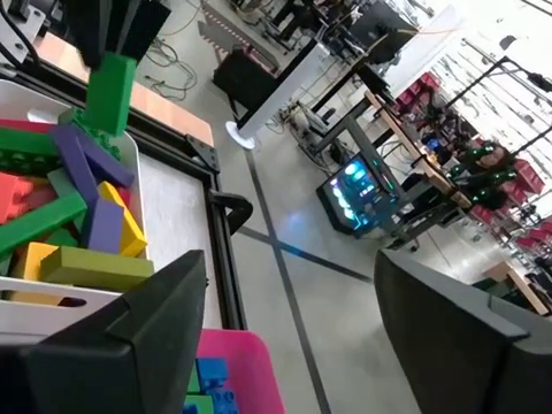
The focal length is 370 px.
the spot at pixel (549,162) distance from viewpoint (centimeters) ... 370.9
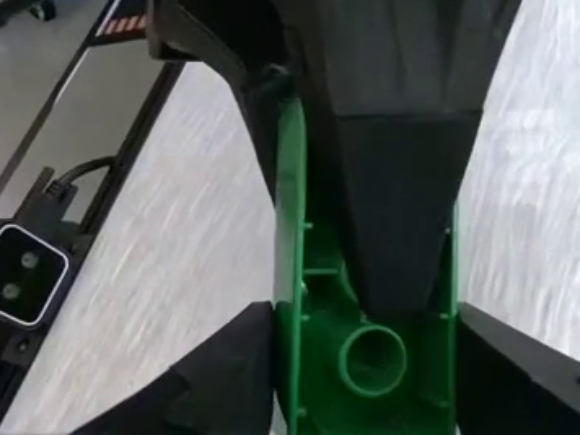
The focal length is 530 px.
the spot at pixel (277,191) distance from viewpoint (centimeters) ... 10.9
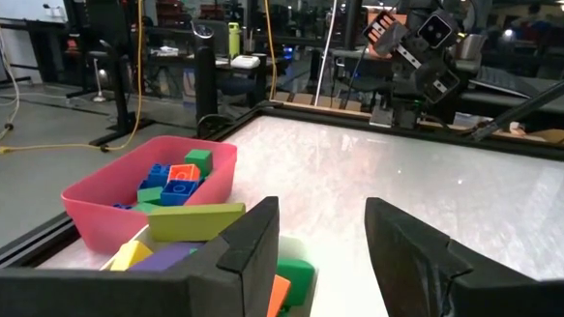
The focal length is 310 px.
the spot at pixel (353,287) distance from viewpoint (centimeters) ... 29.1
